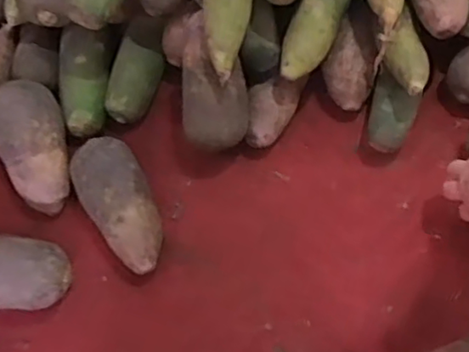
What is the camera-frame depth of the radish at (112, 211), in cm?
68.1
